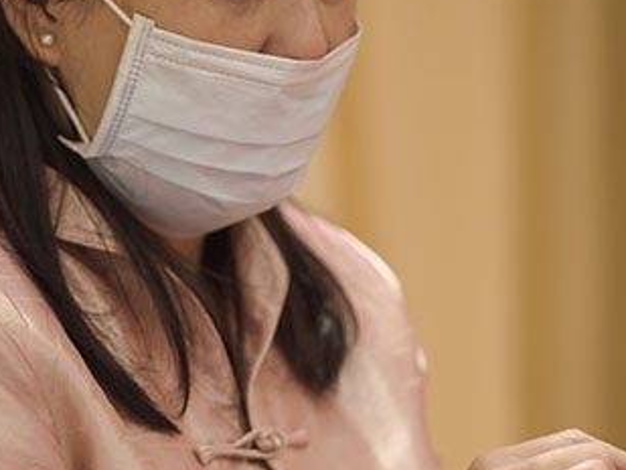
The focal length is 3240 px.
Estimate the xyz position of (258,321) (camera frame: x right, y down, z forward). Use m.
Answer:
(-0.04, 0.07, 2.65)

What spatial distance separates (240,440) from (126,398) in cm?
18

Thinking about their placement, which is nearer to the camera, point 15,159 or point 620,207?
point 15,159

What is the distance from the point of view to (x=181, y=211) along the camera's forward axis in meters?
2.50

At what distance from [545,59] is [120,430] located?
8.93 ft

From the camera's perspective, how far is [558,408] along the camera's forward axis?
16.4 feet

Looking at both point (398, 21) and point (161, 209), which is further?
point (398, 21)

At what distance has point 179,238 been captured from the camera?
104 inches

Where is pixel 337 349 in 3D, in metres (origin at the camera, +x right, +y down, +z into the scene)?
(0.02, 0.10, 2.79)

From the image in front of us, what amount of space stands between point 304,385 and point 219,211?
0.25m

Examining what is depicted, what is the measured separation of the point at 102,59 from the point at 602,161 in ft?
8.86

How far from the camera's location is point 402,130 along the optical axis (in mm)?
4685

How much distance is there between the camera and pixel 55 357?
2.23m

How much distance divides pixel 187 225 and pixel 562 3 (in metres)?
2.44

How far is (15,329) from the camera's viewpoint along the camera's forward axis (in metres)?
2.21

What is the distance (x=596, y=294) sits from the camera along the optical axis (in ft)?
16.3

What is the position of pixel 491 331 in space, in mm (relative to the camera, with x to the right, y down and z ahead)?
(265, 143, 4813)

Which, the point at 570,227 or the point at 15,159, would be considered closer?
the point at 15,159

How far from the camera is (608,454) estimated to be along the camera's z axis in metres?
2.13

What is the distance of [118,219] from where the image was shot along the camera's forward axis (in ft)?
8.10

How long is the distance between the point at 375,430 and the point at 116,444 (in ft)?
1.79
